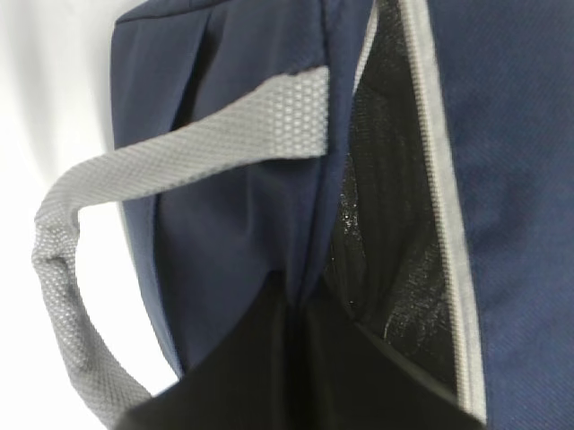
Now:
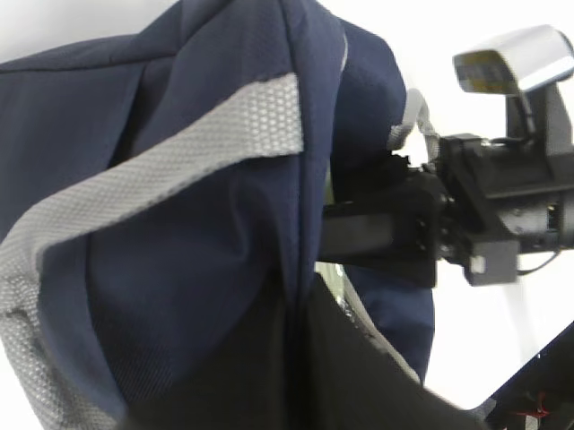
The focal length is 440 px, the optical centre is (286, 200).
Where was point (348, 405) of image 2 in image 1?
on the gripper
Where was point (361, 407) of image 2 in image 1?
on the gripper
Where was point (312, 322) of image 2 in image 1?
on the gripper
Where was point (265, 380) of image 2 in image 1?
on the gripper
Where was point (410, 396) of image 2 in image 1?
on the gripper
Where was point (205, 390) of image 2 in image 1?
on the gripper
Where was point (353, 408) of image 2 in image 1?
on the gripper
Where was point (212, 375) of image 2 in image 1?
on the gripper
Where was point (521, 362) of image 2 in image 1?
out of view
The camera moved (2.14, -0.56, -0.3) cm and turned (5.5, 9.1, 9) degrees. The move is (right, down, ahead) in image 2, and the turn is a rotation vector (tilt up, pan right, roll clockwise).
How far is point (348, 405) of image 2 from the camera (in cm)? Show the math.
Match in image 1: it moves with the camera, so can't triangulate
Estimated depth: about 6.1 cm
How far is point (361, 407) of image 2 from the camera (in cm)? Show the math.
Match in image 1: it moves with the camera, so can't triangulate
Estimated depth: about 6.0 cm
